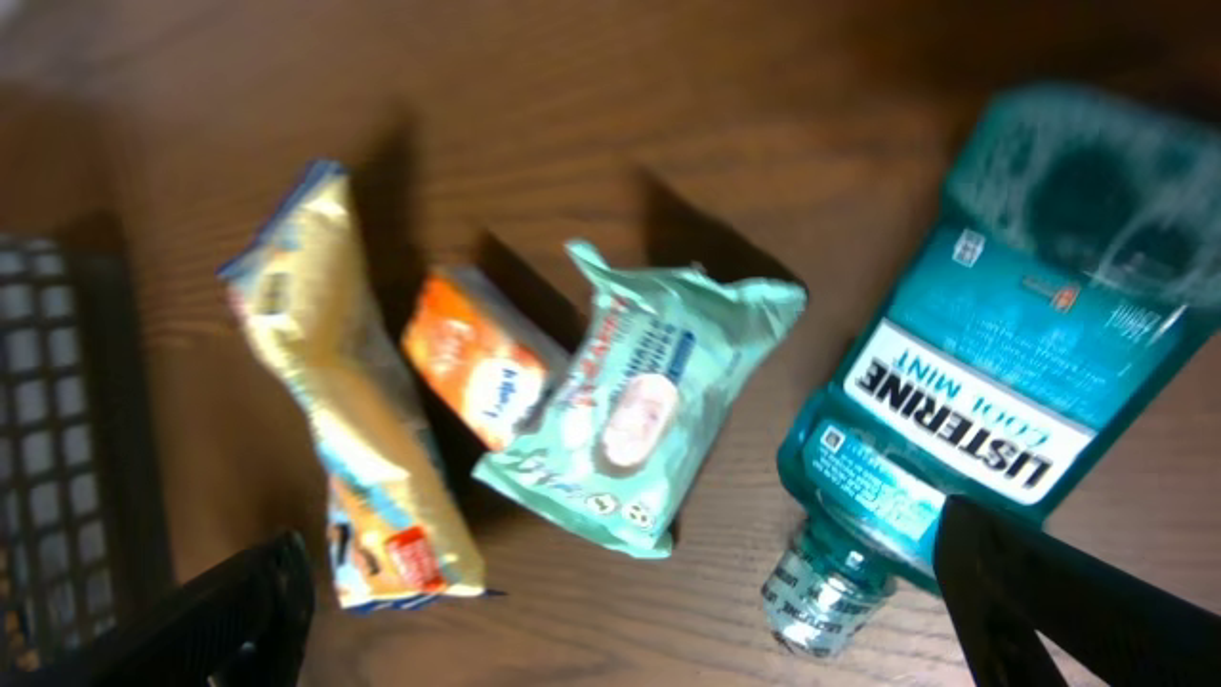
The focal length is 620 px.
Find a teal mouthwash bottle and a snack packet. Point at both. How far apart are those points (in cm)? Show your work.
Teal mouthwash bottle: at (1044, 317), depth ~ 15.5 cm
Snack packet: at (485, 355), depth ~ 25.1 cm
Difference in the image plane ~ 16.0 cm
Depth difference = 25.1 - 15.5 = 9.6 cm
Distance = sqrt(difference in the image plane**2 + depth difference**2) = sqrt(16.0**2 + 9.6**2) = 18.7 cm
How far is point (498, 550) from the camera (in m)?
0.305
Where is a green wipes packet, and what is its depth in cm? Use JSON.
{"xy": [600, 464], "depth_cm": 22.0}
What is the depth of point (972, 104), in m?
0.188
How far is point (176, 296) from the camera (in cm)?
45.7
